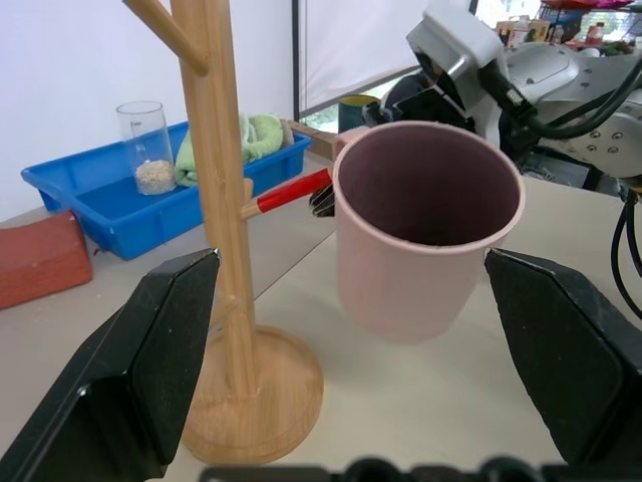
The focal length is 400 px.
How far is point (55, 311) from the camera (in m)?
0.401
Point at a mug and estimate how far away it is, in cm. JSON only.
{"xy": [408, 253], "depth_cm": 15.5}
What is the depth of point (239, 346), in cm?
28.2
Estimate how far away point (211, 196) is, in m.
0.216
